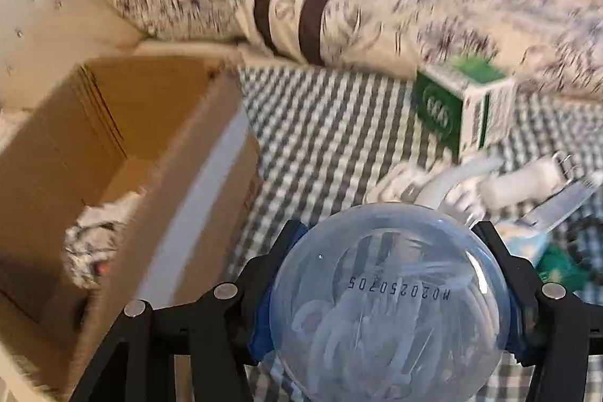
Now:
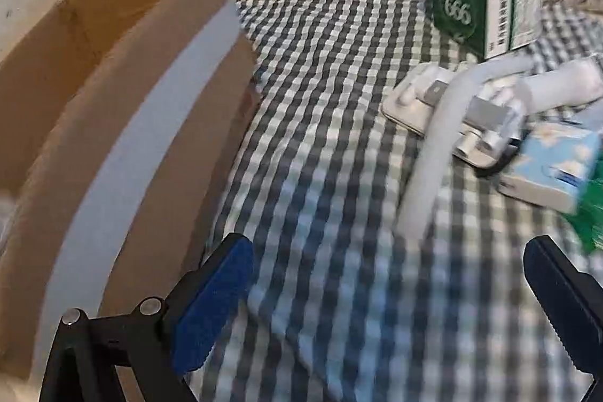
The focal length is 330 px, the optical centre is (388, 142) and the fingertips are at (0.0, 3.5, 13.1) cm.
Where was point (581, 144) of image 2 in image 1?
[528, 244]
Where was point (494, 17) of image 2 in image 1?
[468, 123]
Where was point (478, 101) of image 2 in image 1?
[445, 205]
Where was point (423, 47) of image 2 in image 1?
[405, 143]
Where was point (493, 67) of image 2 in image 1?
[463, 171]
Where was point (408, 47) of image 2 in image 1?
[392, 141]
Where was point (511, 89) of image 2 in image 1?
[476, 191]
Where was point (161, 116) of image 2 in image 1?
[191, 218]
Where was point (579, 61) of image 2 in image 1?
[542, 161]
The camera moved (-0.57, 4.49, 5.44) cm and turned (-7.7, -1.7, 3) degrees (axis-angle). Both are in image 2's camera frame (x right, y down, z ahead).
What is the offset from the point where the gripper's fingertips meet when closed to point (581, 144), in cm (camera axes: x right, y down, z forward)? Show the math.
Match in image 1: (528, 244)
Lens distortion: too large to triangulate
Estimated depth ~ 20.5 cm
Right of the camera ~ 13.6 cm
Down from the camera ~ 0.1 cm
From the fingertips = (right, down, depth) - fingertips = (13.6, 0.1, 20.5) - (0.0, 3.5, 13.1) = (13.6, -3.4, 7.4) cm
Between the fingers? no
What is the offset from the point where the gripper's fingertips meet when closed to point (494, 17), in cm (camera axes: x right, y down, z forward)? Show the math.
Match in image 1: (468, 123)
Lens distortion: too large to triangulate
Estimated depth ~ 27.5 cm
Right of the camera ~ 9.7 cm
Down from the camera ~ -11.4 cm
From the fingertips = (right, down, depth) - fingertips = (9.7, -11.4, 27.5) - (0.0, 3.5, 13.1) = (9.7, -14.9, 14.4) cm
Between the fingers? no
